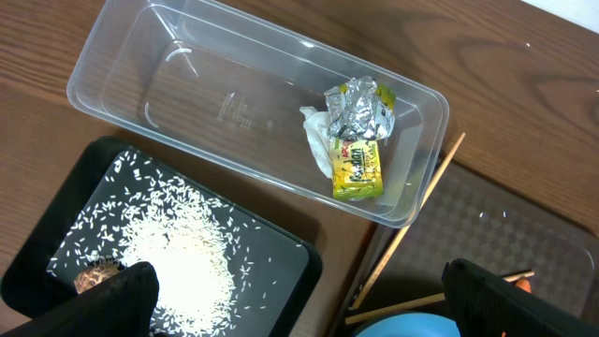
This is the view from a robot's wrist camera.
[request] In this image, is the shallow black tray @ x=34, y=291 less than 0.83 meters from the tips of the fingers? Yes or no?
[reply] yes
